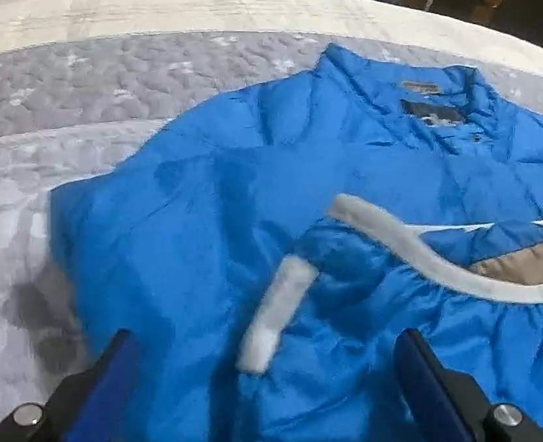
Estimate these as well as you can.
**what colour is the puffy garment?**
it's bright blue.

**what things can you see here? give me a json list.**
["blue puffy jacket", "grey patterned fabric", "gripper fingers"]

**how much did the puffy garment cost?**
there's no way to tell the price from this photo.

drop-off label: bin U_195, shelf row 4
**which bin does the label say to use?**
bin U_195

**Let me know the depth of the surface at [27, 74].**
27.9 centimetres

